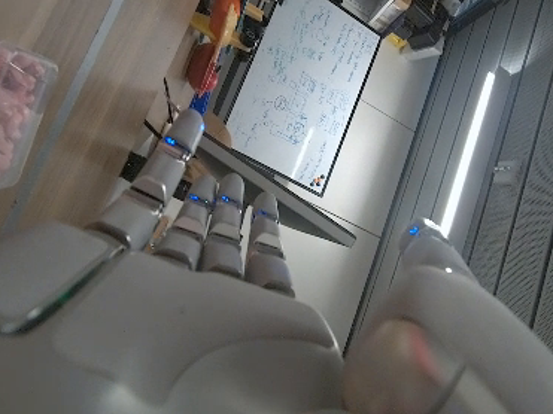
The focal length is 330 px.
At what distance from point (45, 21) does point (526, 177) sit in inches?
73.58

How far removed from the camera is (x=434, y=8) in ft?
6.707

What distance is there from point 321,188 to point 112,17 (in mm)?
1902

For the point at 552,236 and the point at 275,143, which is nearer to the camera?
the point at 552,236

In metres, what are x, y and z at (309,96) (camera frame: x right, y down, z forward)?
(0.209, -0.645, 2.034)

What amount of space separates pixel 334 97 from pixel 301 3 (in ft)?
1.854

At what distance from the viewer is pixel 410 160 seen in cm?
237.8

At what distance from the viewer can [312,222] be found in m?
0.605

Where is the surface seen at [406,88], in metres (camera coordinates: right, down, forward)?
(0.966, -0.814, 2.377)

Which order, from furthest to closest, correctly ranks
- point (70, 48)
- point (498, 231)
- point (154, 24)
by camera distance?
1. point (498, 231)
2. point (154, 24)
3. point (70, 48)

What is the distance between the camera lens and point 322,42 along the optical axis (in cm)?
202.5

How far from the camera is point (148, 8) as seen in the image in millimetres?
341

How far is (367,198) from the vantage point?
2359 mm

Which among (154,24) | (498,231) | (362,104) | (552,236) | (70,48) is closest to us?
(70,48)

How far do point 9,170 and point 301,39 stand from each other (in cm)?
206.8

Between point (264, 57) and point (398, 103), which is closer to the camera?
point (264, 57)

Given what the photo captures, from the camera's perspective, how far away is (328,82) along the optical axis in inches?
80.65

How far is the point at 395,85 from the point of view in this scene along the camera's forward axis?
2.355 m

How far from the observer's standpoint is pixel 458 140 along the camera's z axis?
199.2 centimetres

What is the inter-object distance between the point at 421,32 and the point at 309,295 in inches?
71.56

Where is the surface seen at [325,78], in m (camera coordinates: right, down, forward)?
(0.314, -0.754, 2.043)

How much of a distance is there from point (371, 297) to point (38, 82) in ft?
7.558
